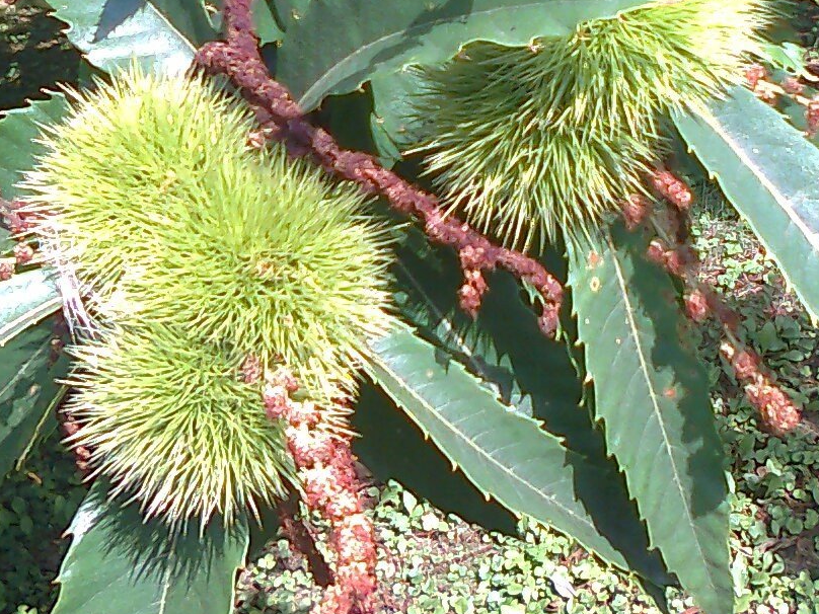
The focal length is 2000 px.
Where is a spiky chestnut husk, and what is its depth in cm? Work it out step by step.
Position in the image: (200, 289)
Edge pixels: (158, 77), (237, 505)
Apparent span = √((237 - 158)² + (505 - 77)²) = 435 px
Real span ≈ 10.2 cm
Distance from the camera = focal length × real span / apparent span = 2000 × 10.2 / 435 = 46.9 cm
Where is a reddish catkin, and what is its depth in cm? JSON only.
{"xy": [346, 570], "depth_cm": 40.8}
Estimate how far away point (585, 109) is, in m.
0.48
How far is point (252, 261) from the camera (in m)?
0.46
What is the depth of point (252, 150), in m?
0.48
